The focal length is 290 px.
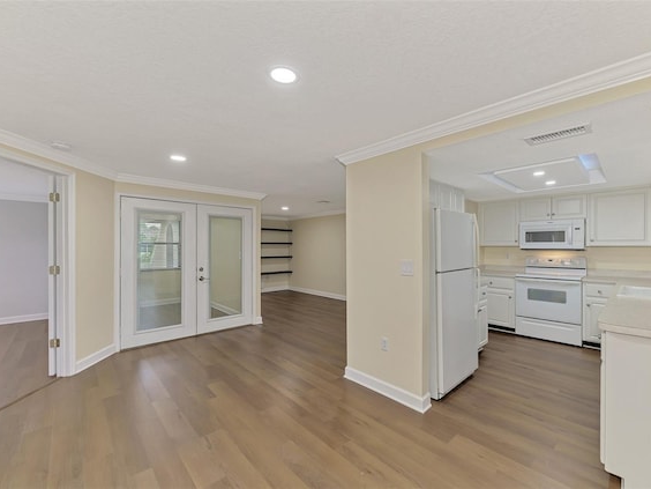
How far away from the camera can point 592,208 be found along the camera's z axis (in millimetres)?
4106

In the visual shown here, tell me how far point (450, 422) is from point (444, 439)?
0.82 feet

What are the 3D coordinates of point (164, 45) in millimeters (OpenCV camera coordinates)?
(-759, -942, 1431)

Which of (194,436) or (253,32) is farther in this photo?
(194,436)

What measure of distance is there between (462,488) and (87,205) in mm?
4485

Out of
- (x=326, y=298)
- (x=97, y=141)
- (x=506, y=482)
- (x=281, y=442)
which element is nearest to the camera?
(x=506, y=482)

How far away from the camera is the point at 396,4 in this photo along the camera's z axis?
3.81 ft

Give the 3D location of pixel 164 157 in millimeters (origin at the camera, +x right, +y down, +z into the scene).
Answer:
(-1739, -941, 3277)

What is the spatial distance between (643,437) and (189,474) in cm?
265

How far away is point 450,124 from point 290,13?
149cm

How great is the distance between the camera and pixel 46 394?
2923 millimetres

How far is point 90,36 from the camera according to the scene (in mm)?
1386

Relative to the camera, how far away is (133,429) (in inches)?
92.7

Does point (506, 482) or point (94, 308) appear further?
point (94, 308)

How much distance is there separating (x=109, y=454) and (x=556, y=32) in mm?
3572

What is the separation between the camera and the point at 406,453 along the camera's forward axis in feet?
6.55

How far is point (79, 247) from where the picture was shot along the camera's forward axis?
11.4 feet

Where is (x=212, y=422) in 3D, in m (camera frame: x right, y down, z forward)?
(-0.90, 1.44, 2.42)

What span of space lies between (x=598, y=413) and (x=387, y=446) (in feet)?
6.15

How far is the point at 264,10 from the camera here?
3.97ft

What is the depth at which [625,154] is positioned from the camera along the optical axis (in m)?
2.52

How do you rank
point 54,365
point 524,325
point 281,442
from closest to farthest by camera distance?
point 281,442 < point 54,365 < point 524,325

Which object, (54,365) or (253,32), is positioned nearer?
(253,32)
